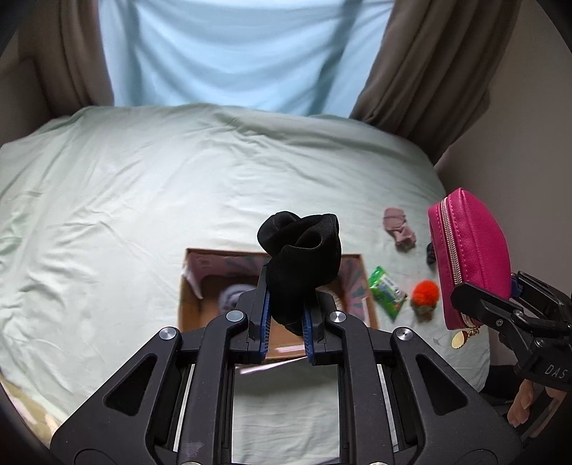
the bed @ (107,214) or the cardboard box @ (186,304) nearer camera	cardboard box
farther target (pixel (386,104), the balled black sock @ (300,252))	pixel (386,104)
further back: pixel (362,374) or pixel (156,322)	pixel (156,322)
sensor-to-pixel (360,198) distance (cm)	59.9
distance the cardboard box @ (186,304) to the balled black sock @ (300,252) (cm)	28.0
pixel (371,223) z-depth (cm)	55.9
